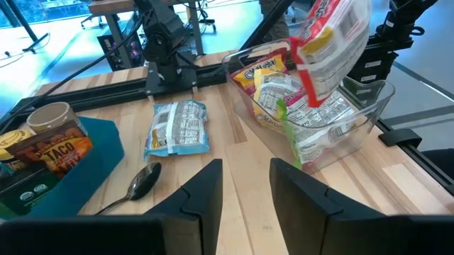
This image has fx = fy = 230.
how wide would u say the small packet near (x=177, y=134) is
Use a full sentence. The width across the small packet near (x=177, y=134) works out to 3.9 in.
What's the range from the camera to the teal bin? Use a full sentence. By my estimate, the teal bin is 12.4 in from the camera.
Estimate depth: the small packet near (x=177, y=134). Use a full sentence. Relative to the camera, the small packet near (x=177, y=134) sits at a depth of 15.5 in.
